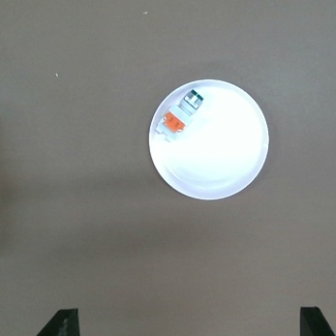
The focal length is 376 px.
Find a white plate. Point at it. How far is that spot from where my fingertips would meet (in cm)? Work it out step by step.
Where the fingertips would meet: at (189, 314), depth ≈ 16.4 cm
White plate: at (222, 161), depth ≈ 59.9 cm
Forward = object depth − fingertip depth = 59.9 − 16.4 = 43.5 cm
Right of the fingertips ≈ 2.3 cm
Down from the fingertips ≈ -8.6 cm
Total distance = √(forward² + right² + down²) = √(43.5² + 2.3² + (-8.6)²) = 44.4 cm
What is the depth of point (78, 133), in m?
0.594
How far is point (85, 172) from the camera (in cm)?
60.2
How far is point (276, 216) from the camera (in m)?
0.613
